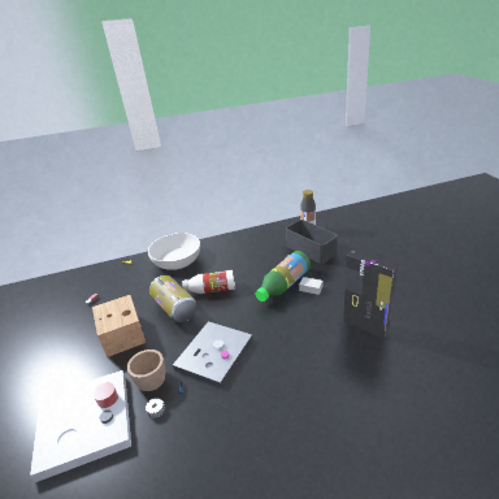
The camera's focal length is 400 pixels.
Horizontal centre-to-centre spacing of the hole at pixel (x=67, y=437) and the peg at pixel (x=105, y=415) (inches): 2.6 inches
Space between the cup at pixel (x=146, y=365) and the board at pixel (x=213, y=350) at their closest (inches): 0.6 inches
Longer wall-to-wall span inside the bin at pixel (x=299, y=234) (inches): 5.3 inches
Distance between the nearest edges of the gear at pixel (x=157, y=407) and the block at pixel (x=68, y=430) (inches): 1.3 inches
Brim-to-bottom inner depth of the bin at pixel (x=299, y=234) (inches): 2.2 inches
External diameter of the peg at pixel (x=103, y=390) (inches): 1.5 inches
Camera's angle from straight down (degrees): 57°
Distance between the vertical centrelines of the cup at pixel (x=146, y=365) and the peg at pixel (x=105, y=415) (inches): 4.2 inches
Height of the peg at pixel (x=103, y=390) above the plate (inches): 1.0 inches
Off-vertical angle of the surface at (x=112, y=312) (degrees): 89°
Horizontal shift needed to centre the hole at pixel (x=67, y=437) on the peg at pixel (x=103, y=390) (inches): 3.3 inches
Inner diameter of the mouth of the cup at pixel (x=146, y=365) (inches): 2.2 inches
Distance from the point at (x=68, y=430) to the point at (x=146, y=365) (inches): 6.6 inches
